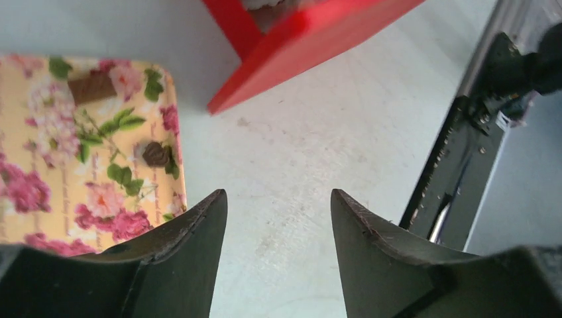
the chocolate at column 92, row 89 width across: 0.023 m
